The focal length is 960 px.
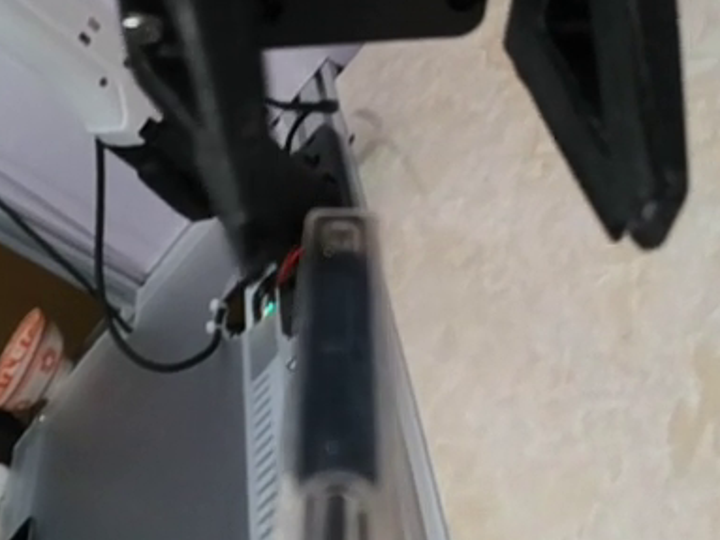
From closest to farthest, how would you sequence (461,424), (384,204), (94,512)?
(461,424) < (384,204) < (94,512)

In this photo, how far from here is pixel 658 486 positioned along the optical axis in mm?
315

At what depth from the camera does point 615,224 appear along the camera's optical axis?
0.135m

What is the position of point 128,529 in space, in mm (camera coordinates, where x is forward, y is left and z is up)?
(643, 161, -181)

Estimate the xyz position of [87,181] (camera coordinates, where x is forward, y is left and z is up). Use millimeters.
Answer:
(857, 250, 82)

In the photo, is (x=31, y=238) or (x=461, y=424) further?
(x=31, y=238)

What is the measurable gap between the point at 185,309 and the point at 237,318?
118mm

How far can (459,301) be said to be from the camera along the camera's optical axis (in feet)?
1.542

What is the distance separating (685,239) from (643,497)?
0.349ft

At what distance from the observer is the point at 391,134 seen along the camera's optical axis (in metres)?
0.634

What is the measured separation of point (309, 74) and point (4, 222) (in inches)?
12.22

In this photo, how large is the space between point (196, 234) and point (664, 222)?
0.760 metres

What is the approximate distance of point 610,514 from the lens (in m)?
0.326

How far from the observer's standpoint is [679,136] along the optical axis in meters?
0.121

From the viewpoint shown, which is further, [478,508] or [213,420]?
[213,420]

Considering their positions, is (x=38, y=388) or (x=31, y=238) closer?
(x=31, y=238)

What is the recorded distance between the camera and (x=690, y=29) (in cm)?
43.1

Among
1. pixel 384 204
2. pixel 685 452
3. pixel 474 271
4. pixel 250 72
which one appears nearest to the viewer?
pixel 250 72

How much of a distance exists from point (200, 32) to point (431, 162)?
457mm

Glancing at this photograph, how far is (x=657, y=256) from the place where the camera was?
1.231 ft

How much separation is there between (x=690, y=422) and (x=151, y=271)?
0.673 meters

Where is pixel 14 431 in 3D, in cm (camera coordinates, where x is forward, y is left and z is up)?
(99.0, 37.4, -17.5)

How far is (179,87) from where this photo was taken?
156 millimetres
